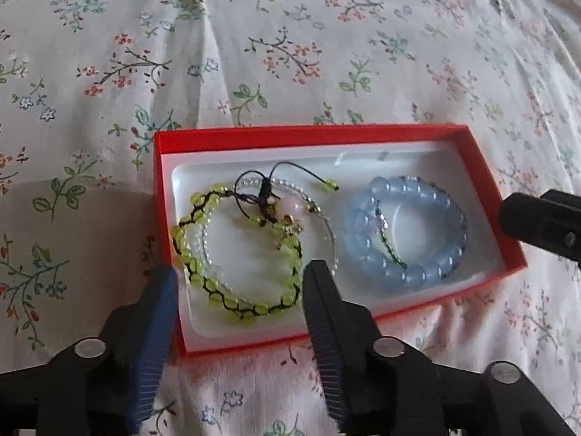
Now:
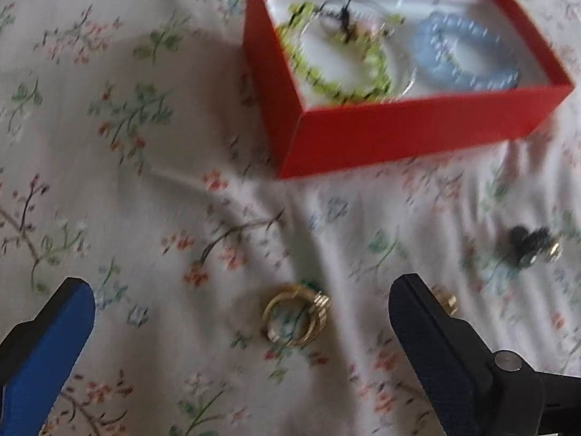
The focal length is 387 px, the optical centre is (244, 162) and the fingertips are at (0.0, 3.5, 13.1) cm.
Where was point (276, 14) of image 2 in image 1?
[177, 199]
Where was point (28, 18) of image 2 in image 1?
out of view
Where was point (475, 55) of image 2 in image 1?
[419, 222]
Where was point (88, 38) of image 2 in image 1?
out of view
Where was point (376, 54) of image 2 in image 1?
[293, 247]
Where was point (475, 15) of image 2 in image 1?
[427, 168]
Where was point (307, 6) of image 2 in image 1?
[216, 191]
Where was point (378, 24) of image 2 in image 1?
[303, 202]
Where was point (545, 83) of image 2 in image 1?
[494, 258]
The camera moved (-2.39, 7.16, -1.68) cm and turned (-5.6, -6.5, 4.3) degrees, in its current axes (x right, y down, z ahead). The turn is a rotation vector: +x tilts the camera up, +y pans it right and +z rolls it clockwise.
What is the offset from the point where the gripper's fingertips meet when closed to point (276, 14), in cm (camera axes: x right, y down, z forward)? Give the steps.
In image 1: (177, 199)
Lens distortion: small
Without the rotation = (177, 199) rotated by (5.6, 6.5, -4.3) degrees = (223, 164)
Shift in y = 164 − 14 = 150 px
Pixels from centre = 164 − 162 = 2 px
Depth = (focal length × move down − pixels from centre × move ahead) / shift = (387 × 7.16 − 2 × (-1.68)) / 150 = (2770.92 − (-3.36)) / 150 = 2774.28 / 150 = 18.5 cm
Right of the camera ≈ 1.6 cm
Down from the camera ≈ -7.5 cm
From the fingertips = (right, down, depth) − fingertips = (1.6, -7.5, 18.5) − (0.0, 3.5, 13.1) = (1.6, -11.0, 5.4) cm
If I closed now, would that point be between the fingertips? no
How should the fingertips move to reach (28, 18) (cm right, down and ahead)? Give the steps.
In image 1: out of view, so can't triangulate
Estimated depth ≈ 22.3 cm
Right of the camera ≈ -14.9 cm
Down from the camera ≈ -10.0 cm
From the fingertips = (right, down, depth) − fingertips = (-14.9, -10.0, 22.3) − (0.0, 3.5, 13.1) = (-14.9, -13.5, 9.2) cm
If I closed now, would that point be between the fingertips? no
